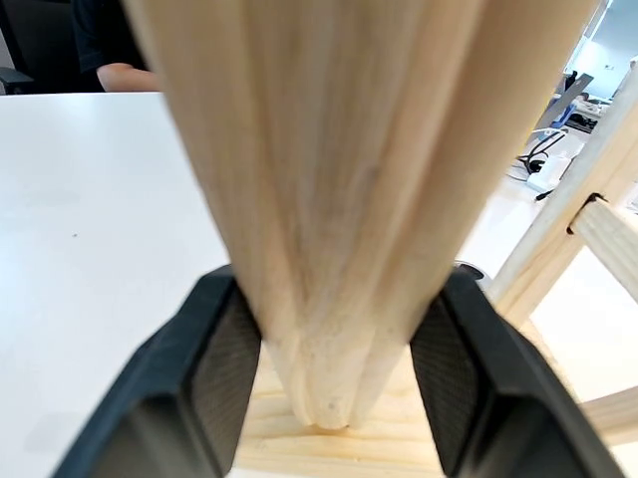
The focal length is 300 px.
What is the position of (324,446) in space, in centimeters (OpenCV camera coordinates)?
(0.0, 8.2, 12.9)

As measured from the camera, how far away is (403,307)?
0.220 ft

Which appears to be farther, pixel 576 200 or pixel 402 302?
pixel 576 200

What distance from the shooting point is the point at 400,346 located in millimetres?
79

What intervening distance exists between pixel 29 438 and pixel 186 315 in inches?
6.72

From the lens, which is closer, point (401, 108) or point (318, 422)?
point (401, 108)

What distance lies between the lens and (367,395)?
10.4cm

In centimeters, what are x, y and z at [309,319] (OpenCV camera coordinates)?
(-0.4, 1.6, 7.1)

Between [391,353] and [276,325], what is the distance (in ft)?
0.104

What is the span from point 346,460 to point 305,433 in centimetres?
2.0

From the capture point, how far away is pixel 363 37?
4.0cm

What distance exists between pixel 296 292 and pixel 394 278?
21mm

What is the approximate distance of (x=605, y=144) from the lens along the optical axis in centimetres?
14.5

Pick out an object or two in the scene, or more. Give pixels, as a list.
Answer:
- leg (329, 200)
- board (290, 454)

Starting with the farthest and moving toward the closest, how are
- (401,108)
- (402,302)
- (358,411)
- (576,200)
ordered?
(576,200) → (358,411) → (402,302) → (401,108)

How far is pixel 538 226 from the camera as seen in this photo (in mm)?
180

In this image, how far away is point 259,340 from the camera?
0.263 ft

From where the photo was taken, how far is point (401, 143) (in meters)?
0.049
